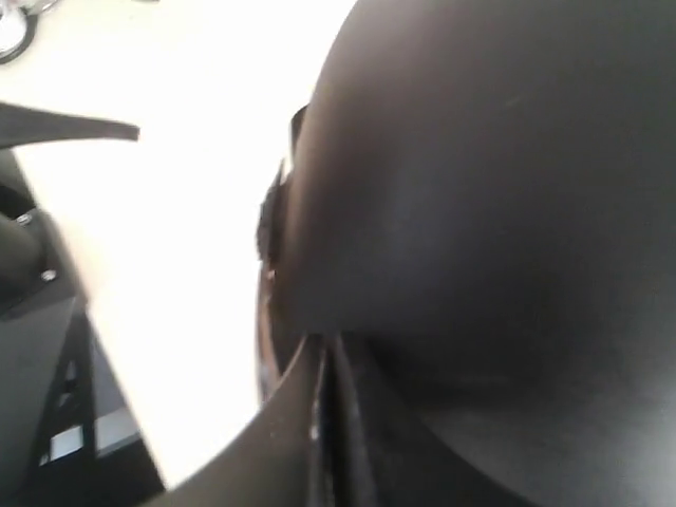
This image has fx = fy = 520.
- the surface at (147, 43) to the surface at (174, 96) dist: 0.087 m
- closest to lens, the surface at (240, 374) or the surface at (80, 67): the surface at (240, 374)
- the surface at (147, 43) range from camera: 0.608 m
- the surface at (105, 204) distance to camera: 0.537 m
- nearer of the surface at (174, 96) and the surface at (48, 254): the surface at (48, 254)
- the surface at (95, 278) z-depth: 0.507 m
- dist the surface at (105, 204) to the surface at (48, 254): 0.074 m
